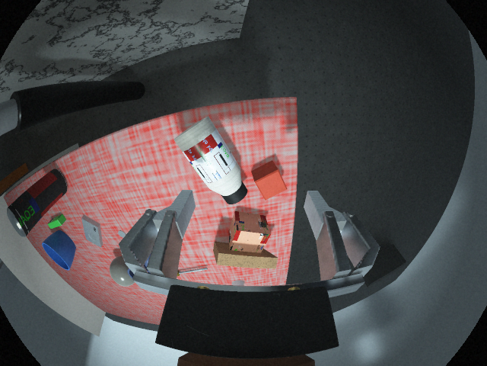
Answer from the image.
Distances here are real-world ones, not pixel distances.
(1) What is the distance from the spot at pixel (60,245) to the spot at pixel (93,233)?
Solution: 14.4 cm.
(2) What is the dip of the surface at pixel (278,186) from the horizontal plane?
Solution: 0 deg.
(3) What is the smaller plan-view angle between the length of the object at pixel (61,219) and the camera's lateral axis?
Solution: 14 deg.
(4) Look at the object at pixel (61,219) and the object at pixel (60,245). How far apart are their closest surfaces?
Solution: 1.4 cm.
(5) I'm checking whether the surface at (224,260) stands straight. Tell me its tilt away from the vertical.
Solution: 52 deg.
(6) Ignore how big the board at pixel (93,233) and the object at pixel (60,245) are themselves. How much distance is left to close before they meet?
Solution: 9.4 cm.
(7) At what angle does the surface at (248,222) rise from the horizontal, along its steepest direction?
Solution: 90 deg.
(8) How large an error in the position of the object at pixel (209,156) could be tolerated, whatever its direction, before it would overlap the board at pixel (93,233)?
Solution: 24.7 cm.
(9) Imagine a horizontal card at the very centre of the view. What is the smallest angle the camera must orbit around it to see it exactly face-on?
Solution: 30 deg.
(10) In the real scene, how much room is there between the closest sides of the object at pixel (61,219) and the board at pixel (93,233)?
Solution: 6.8 cm.
